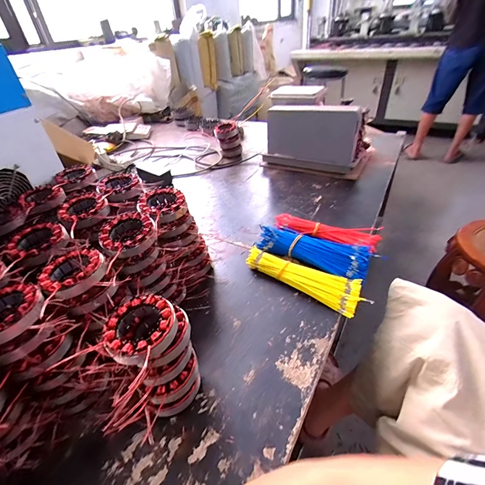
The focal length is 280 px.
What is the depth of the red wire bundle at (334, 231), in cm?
68.7
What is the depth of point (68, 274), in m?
0.399
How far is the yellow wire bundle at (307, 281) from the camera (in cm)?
58.2
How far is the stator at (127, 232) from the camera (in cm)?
47.0
